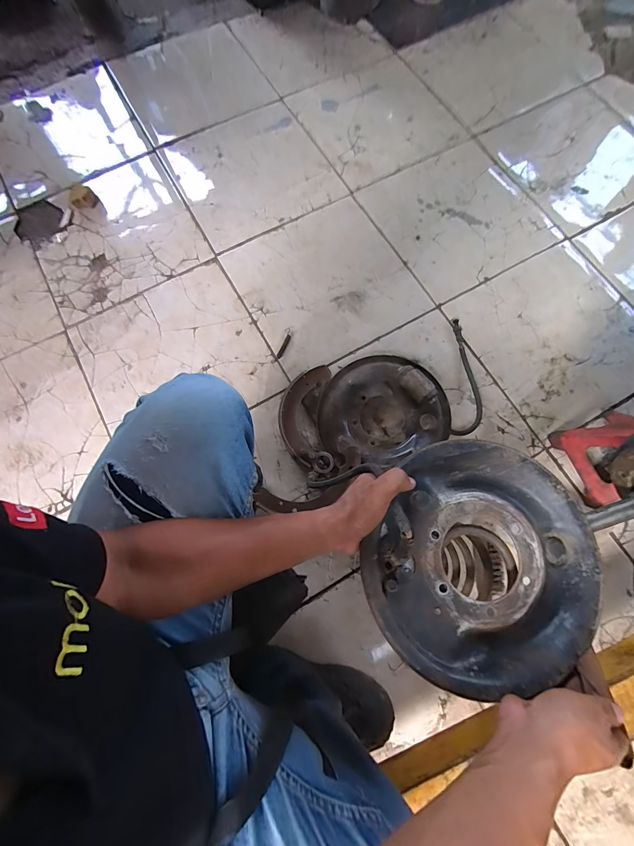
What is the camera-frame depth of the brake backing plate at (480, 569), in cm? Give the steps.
Edge pixels: (478, 440), (478, 702)
Actual span across the view ≈ 29.9 cm
Apparent span = 702 - 440 = 262 px
Focal length ≈ 350 px
Distance = focal length * actual span / apparent span = 350 * 29.9 / 262 = 39.9 cm
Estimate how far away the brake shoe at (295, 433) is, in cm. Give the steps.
Edge pixels: (324, 365), (304, 469)
Actual span across the view ≈ 23.3 cm
Apparent span = sqrt((324 - 304)^2 + (469 - 365)^2) = 106 px
Distance = focal length * actual span / apparent span = 350 * 23.3 / 106 = 76.9 cm
